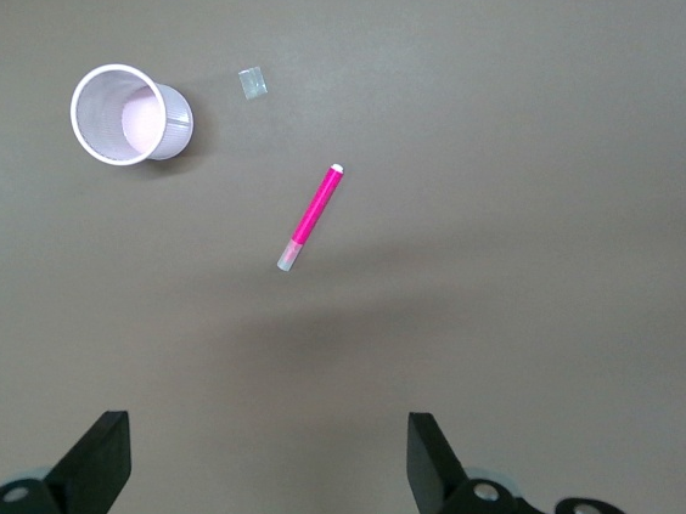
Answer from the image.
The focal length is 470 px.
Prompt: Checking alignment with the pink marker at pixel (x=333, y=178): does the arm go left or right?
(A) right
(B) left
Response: A

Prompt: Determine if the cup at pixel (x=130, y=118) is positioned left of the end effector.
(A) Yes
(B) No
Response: A

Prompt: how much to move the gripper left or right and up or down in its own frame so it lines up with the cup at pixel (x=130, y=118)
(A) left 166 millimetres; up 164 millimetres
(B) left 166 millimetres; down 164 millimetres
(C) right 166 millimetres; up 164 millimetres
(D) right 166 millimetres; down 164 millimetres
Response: A

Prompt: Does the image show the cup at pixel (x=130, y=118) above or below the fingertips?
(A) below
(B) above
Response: B

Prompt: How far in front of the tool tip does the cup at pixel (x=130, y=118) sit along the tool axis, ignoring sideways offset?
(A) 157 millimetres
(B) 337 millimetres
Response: B

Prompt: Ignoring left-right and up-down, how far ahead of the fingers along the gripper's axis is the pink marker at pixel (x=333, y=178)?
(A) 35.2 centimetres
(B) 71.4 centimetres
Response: A

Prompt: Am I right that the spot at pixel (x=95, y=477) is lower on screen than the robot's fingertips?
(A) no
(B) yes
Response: B

